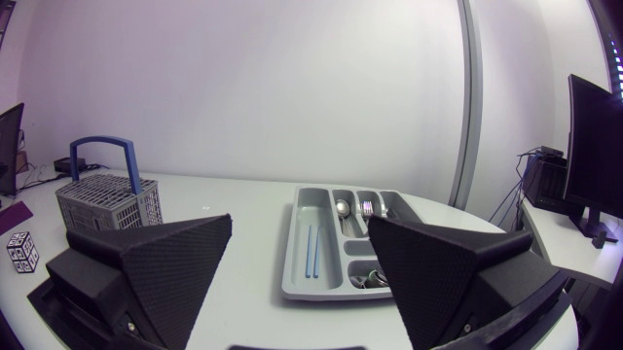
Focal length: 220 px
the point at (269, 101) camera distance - 75.5 centimetres
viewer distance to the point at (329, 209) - 50.7 centimetres
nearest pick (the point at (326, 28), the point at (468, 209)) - the point at (326, 28)
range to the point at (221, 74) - 72.4 centimetres
